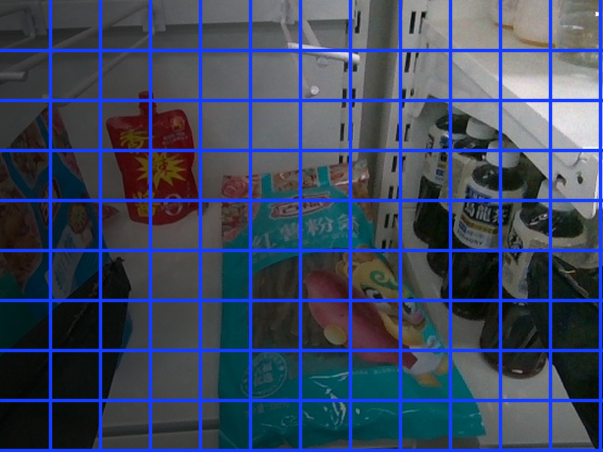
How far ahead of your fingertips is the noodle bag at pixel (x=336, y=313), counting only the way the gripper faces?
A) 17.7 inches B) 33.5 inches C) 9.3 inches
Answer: C
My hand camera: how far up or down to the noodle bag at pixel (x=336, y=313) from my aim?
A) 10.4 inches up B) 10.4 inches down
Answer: B
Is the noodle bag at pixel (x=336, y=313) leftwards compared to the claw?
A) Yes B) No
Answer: B
